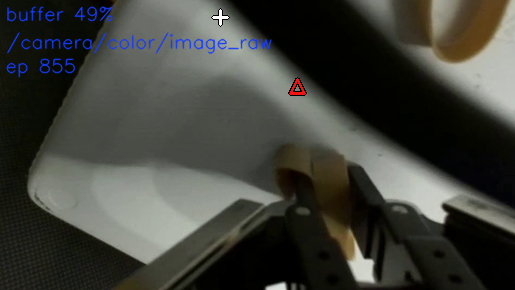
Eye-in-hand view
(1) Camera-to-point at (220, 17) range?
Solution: 5.2 inches
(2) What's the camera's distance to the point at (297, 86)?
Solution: 5.7 inches
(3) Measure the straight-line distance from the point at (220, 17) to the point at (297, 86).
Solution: 1.4 inches
